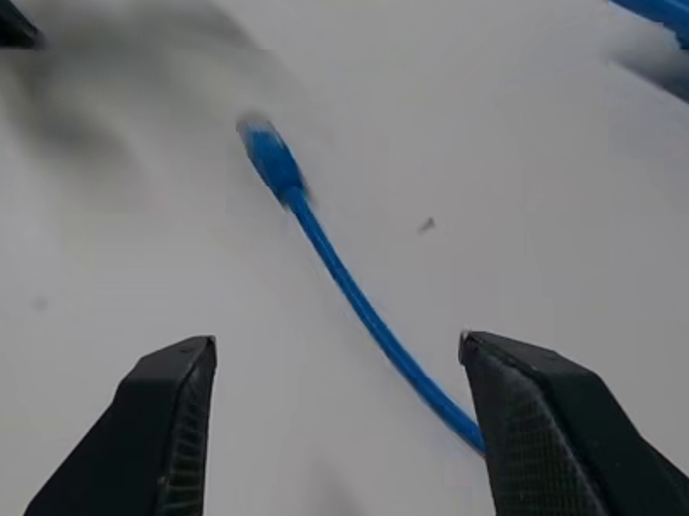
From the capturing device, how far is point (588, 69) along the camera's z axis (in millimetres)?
249

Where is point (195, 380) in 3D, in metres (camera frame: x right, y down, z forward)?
(-0.019, 0.015, 0.084)

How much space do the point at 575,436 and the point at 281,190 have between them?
0.518ft

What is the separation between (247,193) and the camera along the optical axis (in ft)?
0.741

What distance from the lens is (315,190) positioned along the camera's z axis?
0.222 meters

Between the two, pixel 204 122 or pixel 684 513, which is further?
pixel 204 122

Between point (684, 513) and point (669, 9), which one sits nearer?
point (684, 513)

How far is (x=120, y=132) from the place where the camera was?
0.253 meters

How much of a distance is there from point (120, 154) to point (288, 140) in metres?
0.063

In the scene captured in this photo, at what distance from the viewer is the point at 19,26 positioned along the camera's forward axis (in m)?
0.207

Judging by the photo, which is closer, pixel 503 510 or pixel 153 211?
pixel 503 510

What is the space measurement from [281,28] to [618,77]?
0.131 meters

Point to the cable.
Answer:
[353,291]

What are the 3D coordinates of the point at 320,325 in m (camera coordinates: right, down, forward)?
(-0.007, 0.019, 0.189)

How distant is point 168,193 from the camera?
23.0 centimetres

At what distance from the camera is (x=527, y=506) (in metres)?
0.079

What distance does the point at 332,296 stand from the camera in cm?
19.6

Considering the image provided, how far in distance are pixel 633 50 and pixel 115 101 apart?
192mm
